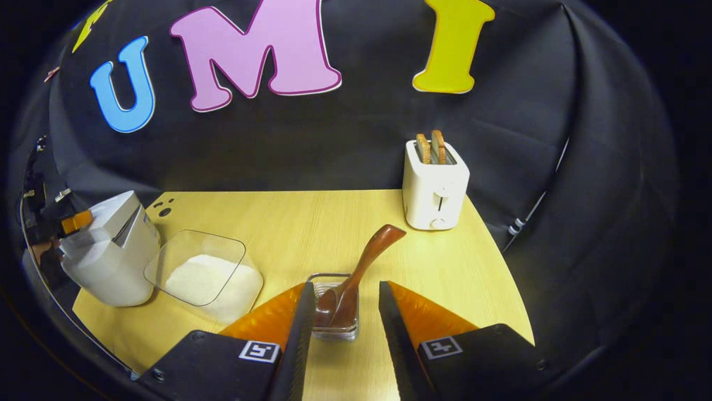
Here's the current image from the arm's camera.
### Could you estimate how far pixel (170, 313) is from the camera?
29.2 cm

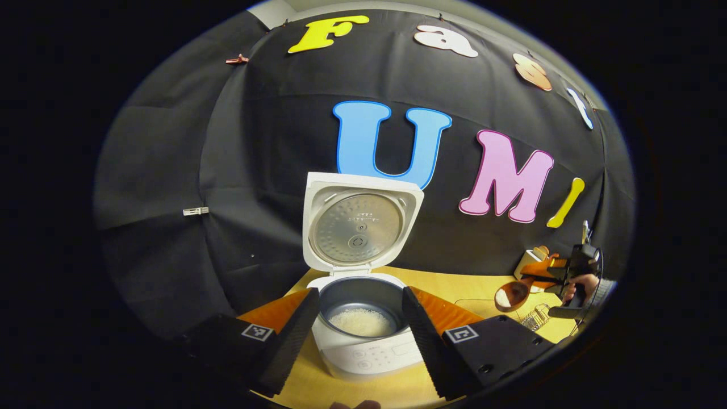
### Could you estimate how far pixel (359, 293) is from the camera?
41.4 cm

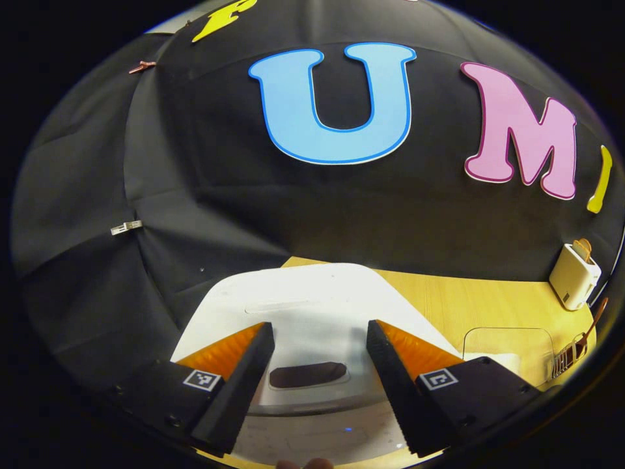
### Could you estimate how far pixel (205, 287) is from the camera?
65.1 cm

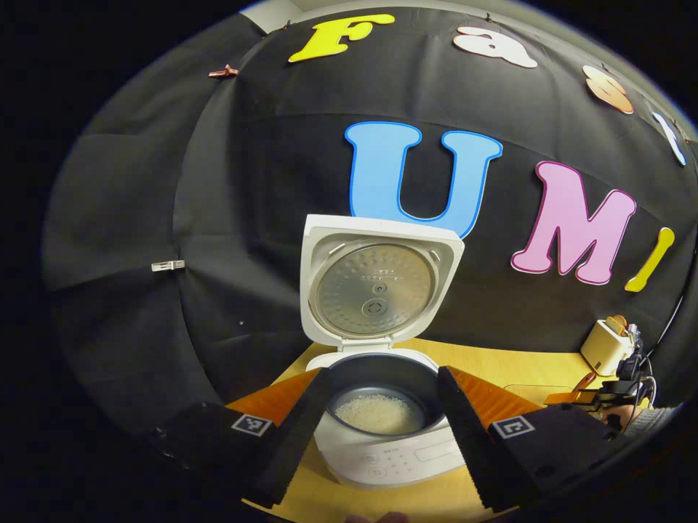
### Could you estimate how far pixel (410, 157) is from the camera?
42.4 cm

